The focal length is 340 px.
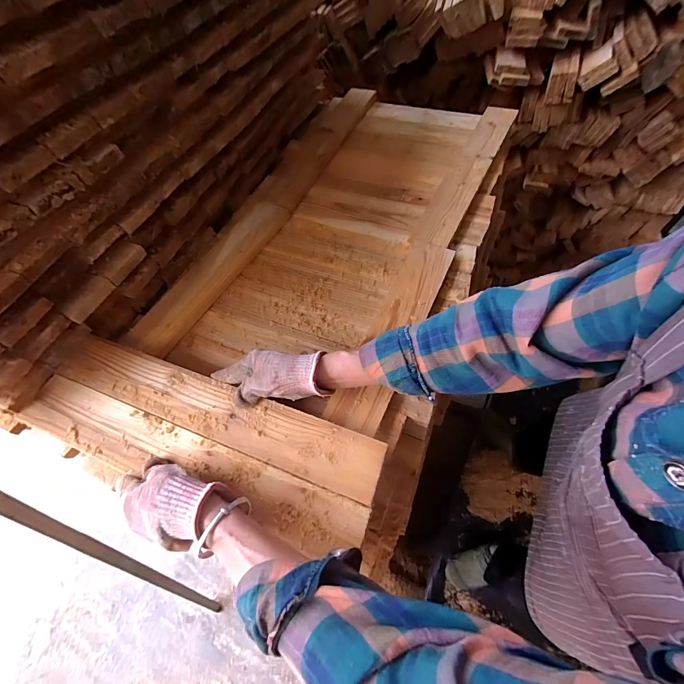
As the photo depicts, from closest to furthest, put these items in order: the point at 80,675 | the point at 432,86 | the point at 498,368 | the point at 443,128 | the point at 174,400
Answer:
1. the point at 498,368
2. the point at 174,400
3. the point at 443,128
4. the point at 432,86
5. the point at 80,675

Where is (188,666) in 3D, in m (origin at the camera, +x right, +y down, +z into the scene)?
(-0.682, 1.442, 1.502)

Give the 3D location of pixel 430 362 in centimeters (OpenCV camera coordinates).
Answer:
(9.5, 2.2, 36.1)

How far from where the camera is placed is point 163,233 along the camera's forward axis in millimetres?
600

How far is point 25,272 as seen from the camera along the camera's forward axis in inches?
16.45

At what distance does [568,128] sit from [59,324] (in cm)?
132.0

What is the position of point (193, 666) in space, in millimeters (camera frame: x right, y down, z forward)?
(-658, 1437, 1500)

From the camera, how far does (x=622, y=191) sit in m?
1.143

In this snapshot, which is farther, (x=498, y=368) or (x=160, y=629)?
(x=160, y=629)

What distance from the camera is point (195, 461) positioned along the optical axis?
0.407 meters

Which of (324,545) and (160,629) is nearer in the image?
(324,545)

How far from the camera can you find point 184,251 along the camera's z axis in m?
0.637

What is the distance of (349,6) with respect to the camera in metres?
0.957

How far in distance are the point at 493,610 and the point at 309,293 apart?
3.469 feet

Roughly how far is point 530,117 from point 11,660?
9.875 feet

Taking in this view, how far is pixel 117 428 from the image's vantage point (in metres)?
0.436

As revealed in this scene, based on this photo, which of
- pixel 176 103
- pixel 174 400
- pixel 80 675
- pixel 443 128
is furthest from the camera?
pixel 80 675

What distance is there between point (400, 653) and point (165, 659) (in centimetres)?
198.7

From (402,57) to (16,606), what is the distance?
2805 mm

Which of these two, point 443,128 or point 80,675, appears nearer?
point 443,128

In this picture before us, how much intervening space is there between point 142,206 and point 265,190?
28.0cm

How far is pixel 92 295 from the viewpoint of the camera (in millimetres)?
495

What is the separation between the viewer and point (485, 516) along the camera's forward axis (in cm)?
108.5
